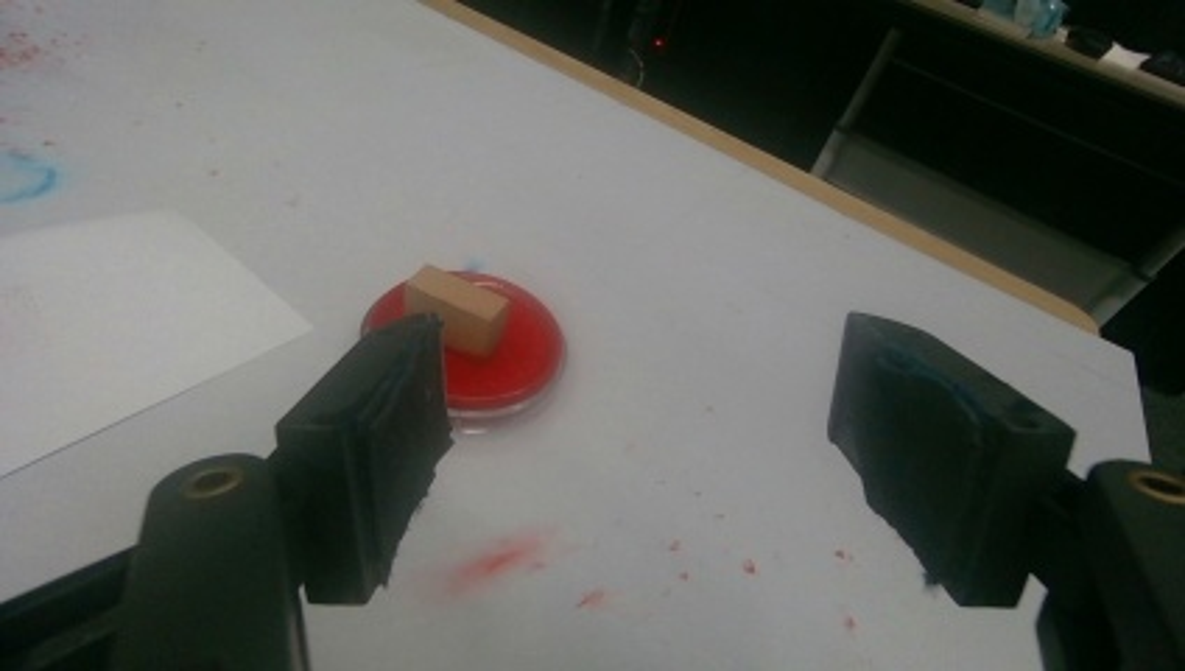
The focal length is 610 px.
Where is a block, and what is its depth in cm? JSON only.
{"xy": [456, 308], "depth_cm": 21.5}
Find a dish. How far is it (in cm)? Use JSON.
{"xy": [518, 359], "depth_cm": 23.5}
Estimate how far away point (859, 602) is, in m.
0.211
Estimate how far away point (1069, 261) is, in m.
1.454
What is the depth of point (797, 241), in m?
0.400
